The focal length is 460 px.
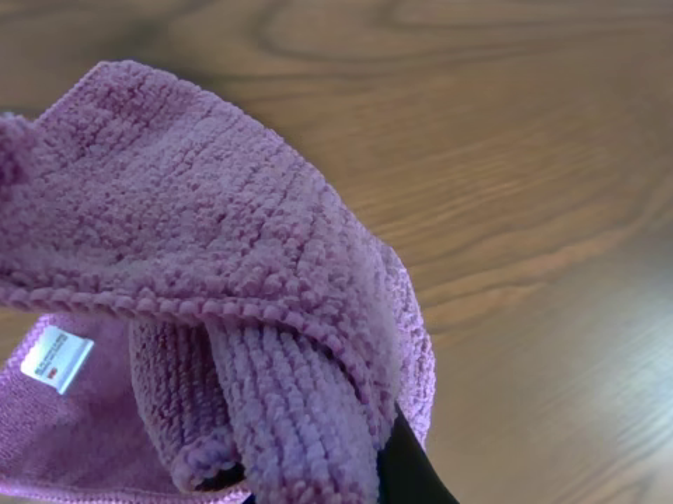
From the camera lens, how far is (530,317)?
0.352 meters

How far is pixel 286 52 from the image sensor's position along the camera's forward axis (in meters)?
0.325

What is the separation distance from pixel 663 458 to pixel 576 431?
0.097m

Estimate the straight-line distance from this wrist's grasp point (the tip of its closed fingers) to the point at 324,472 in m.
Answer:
0.035

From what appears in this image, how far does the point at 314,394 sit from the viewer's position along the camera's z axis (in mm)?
71

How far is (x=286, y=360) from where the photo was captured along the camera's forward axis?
0.244 feet

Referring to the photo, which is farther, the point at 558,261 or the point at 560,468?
the point at 558,261

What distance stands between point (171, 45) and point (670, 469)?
1.666 feet

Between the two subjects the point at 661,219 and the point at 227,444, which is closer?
the point at 227,444

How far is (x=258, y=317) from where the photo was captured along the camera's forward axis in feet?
0.258

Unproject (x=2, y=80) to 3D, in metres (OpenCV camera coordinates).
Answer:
(-0.191, -0.098, 0.264)

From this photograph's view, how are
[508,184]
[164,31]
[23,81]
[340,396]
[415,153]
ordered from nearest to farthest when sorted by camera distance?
[340,396] → [23,81] → [164,31] → [415,153] → [508,184]

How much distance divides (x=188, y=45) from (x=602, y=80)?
379mm

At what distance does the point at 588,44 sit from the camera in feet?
1.420

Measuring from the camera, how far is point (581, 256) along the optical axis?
14.94 inches

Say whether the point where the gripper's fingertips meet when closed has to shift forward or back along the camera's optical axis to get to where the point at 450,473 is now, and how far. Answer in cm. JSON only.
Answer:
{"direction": "forward", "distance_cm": 21.2}

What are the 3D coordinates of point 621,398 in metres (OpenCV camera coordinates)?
(0.237, 0.122, 0.367)

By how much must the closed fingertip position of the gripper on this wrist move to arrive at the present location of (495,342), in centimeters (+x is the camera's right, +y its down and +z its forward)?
(11.7, 3.4, 24.2)

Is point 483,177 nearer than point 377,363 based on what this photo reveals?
No

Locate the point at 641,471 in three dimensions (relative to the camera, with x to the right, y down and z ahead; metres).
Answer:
(0.249, 0.180, 0.360)

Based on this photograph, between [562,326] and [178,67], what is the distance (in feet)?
1.125

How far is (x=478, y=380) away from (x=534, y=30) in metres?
0.321

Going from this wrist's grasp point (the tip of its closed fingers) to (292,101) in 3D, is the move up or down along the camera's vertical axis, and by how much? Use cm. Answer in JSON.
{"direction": "up", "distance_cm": 13.9}

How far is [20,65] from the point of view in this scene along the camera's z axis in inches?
10.57

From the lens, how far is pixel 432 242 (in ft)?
1.099

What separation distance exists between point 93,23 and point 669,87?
0.533 metres

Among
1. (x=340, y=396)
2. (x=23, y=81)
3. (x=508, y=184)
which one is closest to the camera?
(x=340, y=396)
